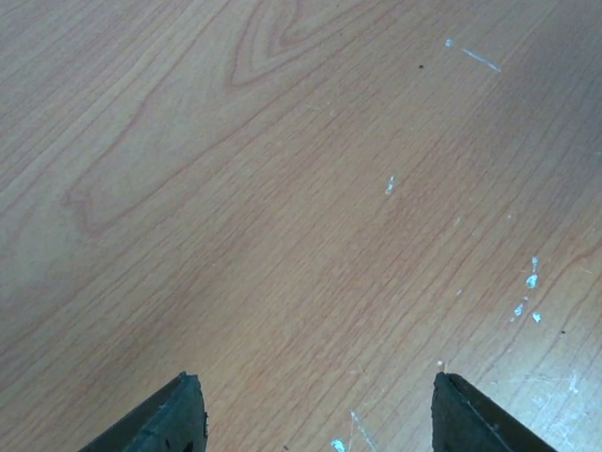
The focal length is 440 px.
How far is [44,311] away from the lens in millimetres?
169

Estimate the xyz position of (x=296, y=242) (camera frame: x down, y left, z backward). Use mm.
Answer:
(7, 2, -190)

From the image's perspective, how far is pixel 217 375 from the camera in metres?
0.170

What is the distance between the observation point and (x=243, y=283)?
0.596 ft

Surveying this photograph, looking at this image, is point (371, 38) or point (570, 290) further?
point (371, 38)

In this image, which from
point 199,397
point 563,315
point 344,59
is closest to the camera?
point 199,397

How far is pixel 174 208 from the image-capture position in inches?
7.37

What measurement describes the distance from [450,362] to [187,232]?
12.6 cm

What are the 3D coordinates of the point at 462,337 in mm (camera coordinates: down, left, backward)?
(49, -71, -187)

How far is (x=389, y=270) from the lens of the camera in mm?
191

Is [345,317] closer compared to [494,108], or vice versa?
[345,317]

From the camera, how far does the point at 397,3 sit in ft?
0.765

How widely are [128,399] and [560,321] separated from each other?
0.622ft

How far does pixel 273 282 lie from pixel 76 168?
0.097 meters

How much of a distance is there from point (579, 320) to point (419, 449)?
0.097 m

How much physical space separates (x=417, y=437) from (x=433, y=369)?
0.093 ft

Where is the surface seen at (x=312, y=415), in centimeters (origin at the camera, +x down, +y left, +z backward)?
(7.6, -0.5, -17.0)

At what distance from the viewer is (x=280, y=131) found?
0.668 ft

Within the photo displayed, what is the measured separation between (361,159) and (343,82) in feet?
0.135

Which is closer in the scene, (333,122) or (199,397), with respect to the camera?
(199,397)

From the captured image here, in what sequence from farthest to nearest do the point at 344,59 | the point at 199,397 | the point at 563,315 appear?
the point at 344,59
the point at 563,315
the point at 199,397

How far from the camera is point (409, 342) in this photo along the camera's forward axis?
0.183 metres

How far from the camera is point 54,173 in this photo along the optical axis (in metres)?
0.185
